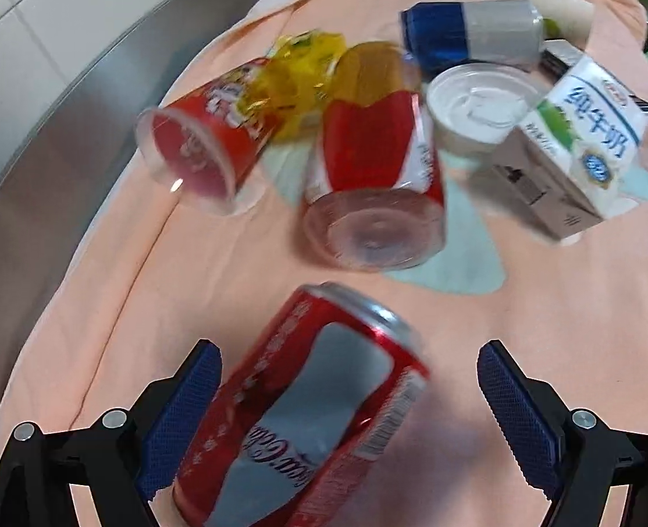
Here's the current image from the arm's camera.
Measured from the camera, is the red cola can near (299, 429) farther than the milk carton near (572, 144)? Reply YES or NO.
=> NO
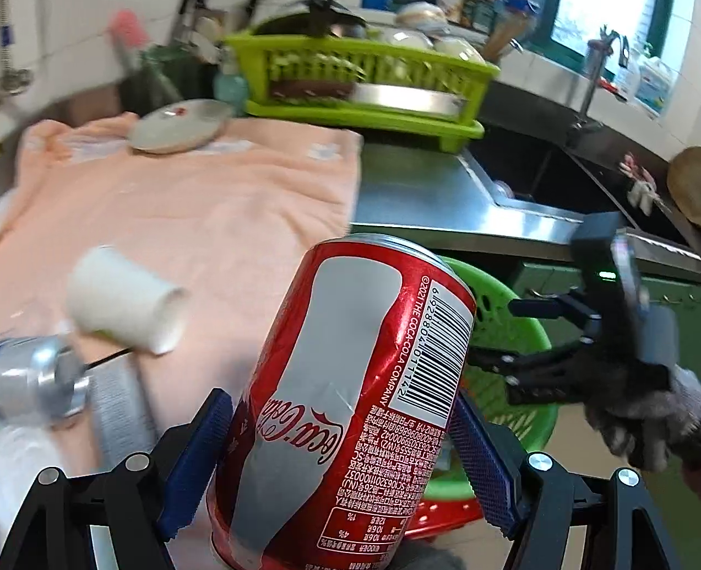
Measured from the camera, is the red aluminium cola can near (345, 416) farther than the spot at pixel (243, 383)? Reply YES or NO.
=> NO
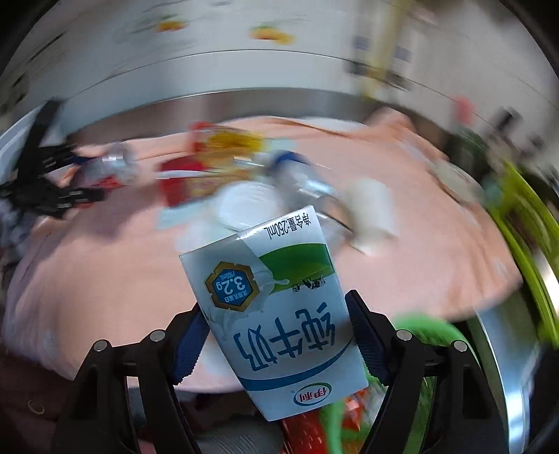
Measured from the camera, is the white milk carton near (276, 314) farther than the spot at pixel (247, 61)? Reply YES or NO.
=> NO
